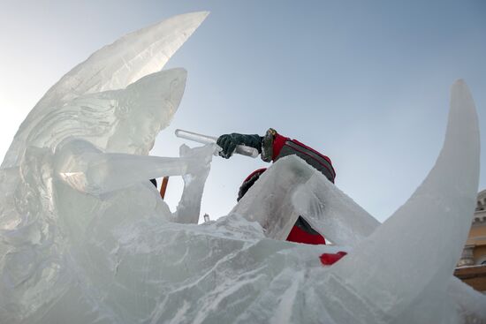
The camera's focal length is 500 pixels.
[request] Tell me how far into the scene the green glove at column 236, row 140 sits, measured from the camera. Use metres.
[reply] 2.314
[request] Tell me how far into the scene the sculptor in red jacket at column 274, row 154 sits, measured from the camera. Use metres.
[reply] 2.422
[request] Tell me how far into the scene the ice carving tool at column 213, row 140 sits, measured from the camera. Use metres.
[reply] 2.370
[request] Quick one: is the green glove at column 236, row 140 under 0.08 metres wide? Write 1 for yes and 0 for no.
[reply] 0
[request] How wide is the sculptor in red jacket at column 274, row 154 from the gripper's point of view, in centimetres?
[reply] 41.3
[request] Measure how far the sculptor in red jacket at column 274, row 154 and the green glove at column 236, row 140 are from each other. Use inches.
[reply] 8.6
